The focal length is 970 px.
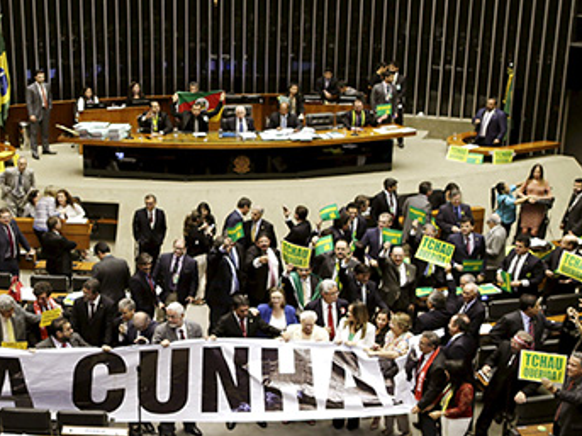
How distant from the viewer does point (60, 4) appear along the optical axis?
1975cm

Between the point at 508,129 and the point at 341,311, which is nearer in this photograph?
the point at 341,311

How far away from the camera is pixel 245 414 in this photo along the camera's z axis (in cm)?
928

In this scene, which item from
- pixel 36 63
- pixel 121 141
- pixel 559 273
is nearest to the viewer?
pixel 559 273

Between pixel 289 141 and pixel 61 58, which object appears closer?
pixel 289 141

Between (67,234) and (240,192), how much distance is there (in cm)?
308

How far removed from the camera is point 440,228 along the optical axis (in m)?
12.8

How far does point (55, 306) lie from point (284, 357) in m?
2.50

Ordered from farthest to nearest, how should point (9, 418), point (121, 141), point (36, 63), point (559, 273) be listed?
point (36, 63) → point (121, 141) → point (559, 273) → point (9, 418)

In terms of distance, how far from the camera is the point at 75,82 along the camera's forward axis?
20252mm

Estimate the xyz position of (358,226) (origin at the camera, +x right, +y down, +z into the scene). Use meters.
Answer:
(0.85, 0.11, 12.46)

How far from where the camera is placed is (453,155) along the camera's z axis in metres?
17.7

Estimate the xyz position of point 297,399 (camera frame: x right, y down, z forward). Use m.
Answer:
(0.06, 1.75, 9.39)

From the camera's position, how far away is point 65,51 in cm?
2002

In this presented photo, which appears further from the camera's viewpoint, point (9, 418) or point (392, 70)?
point (392, 70)

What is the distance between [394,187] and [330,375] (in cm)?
451

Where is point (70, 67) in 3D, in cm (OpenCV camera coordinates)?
(-462, -317, 2011)

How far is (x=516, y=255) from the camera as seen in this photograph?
11.3 m

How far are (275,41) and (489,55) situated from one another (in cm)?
443

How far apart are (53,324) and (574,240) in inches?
233

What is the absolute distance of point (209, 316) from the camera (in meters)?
12.0

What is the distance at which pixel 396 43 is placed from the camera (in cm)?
2064

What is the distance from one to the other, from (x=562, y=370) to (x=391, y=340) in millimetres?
1576
